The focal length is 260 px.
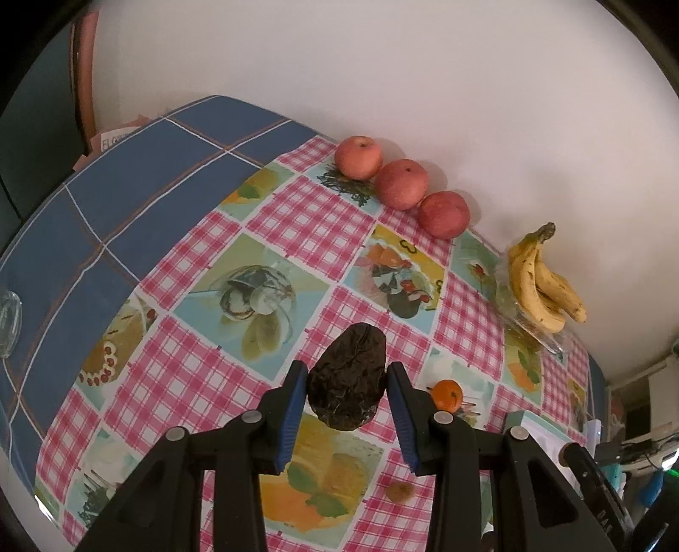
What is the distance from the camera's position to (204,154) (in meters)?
0.296

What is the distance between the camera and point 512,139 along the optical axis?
281mm

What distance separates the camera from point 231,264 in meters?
0.244

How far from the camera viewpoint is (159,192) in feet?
0.809

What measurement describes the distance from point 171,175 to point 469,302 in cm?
44.5

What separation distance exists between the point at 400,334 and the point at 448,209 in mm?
192

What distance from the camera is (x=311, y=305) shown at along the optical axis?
255 millimetres

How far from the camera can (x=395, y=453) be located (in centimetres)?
21.7

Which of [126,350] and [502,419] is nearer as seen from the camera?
[126,350]

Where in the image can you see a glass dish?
[9, 319]

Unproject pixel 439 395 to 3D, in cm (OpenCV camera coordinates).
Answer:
(9.6, 9.7, 23.8)

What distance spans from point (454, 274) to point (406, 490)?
0.288 meters

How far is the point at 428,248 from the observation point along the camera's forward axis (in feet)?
1.175

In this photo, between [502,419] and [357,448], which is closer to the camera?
[357,448]

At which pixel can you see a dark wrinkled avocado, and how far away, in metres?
[346,376], 0.109 metres

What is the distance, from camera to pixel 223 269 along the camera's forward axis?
239mm

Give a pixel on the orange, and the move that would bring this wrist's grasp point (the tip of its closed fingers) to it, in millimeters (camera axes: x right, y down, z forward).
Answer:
[446,395], offset (103, 62, 104)

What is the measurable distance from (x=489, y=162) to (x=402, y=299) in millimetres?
276

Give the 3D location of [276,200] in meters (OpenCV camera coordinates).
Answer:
(-0.082, -0.119, 0.294)

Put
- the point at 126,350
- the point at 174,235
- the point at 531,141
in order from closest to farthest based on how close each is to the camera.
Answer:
the point at 126,350
the point at 174,235
the point at 531,141
